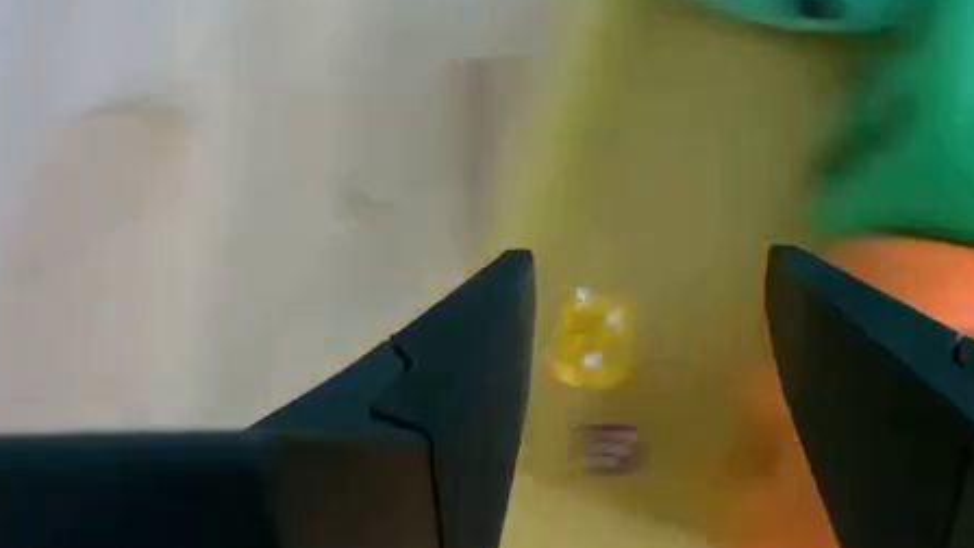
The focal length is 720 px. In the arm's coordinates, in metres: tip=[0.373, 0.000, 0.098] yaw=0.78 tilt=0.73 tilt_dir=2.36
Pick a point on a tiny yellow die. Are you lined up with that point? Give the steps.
Tiny yellow die: at (590, 333)
Going straight down, the gripper lands at: (635, 368)
Offset right in the picture: about -0.013 m
Offset up in the picture: about 0.009 m
Picture right, in the arm's axes = (cos(yaw), sin(yaw)) = (cos(0.78), sin(0.78)) = (0.711, 0.703)
Picture up, in the arm's axes = (-sin(yaw), cos(yaw)) = (-0.703, 0.711)
Move = offset right * picture right + offset up * picture up = -0.013 * (0.711, 0.703) + 0.009 * (-0.703, 0.711) = (-0.016, -0.003) m
Goal = tip + move = (0.373, 0.000) + (-0.016, -0.003) = (0.357, -0.003) m
Distance to move = sqrt((-0.016)^2 + (-0.003)^2) = 0.016 m
Lined up (within 0.02 m)? 0.016 < 0.02, so yes
